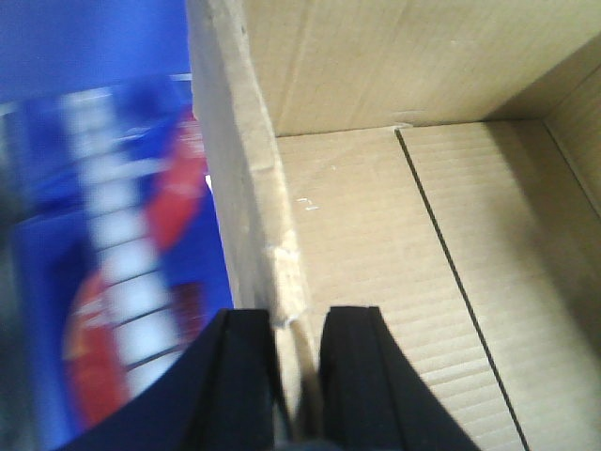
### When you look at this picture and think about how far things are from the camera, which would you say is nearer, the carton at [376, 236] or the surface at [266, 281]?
surface at [266, 281]

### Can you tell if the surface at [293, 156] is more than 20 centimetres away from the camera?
yes

